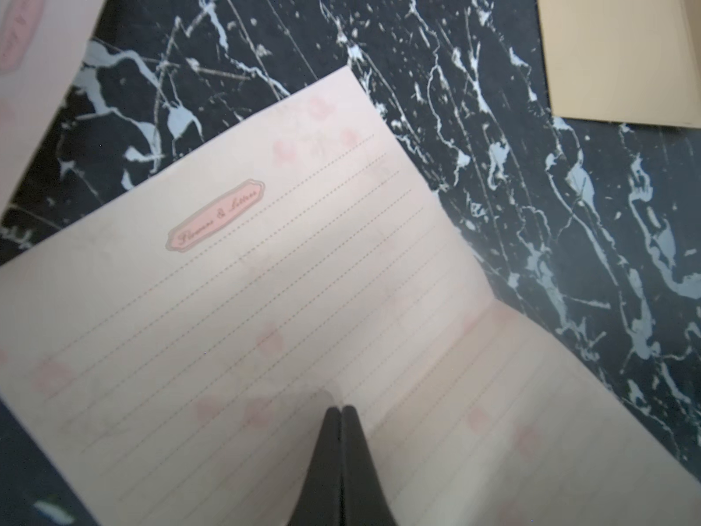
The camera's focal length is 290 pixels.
**Question:** For this photo, is the spot at (x=106, y=172) or the spot at (x=318, y=104) closer to the camera?
**Answer:** the spot at (x=106, y=172)

**Question:** What's the spatial distance between the spot at (x=7, y=242) and the spot at (x=166, y=347)? Give it in inches.
**Answer:** 1.9 inches

**Question:** depth of the spot at (x=647, y=65)
Give it in inches.
**Answer:** 6.3 inches

**Question:** Okay, the spot at (x=474, y=190) versus the spot at (x=166, y=347): which one's closer to the camera?
**Answer:** the spot at (x=166, y=347)

